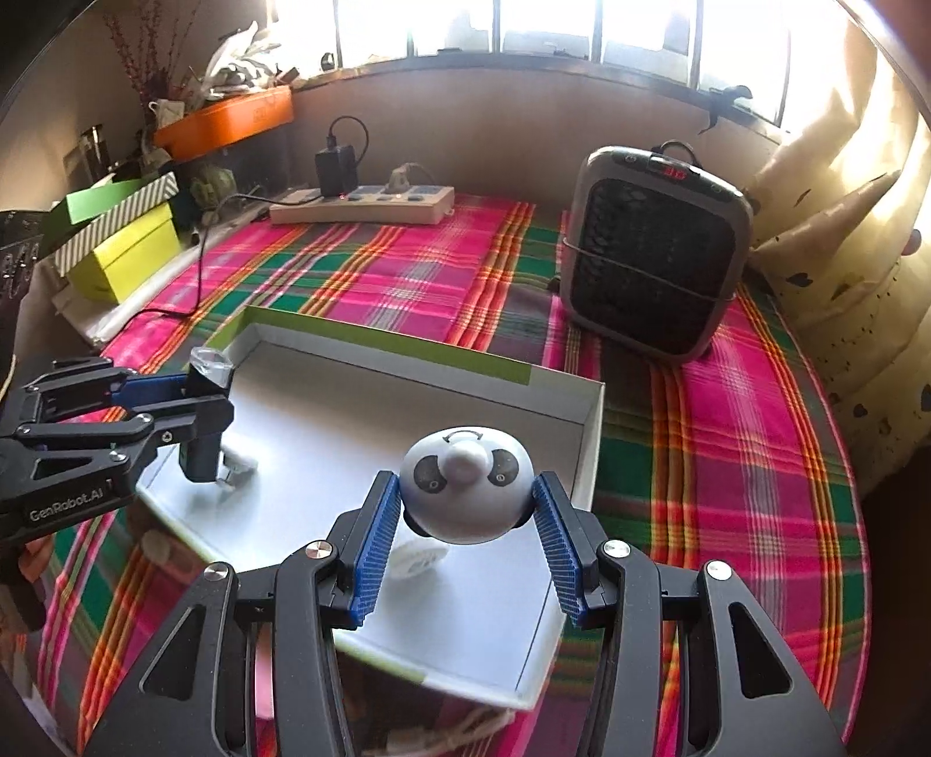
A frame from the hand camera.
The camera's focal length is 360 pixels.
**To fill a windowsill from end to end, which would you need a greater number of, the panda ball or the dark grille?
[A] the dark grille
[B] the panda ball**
[B]

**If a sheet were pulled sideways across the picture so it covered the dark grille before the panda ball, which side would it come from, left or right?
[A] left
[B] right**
[B]

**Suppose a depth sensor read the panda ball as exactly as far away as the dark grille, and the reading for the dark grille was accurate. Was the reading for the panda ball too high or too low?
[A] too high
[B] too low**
[A]

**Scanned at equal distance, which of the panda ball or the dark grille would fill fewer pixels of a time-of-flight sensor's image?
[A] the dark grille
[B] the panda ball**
[B]

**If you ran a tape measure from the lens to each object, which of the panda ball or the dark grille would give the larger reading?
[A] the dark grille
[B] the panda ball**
[A]

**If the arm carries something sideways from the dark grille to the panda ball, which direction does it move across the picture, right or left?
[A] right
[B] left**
[B]

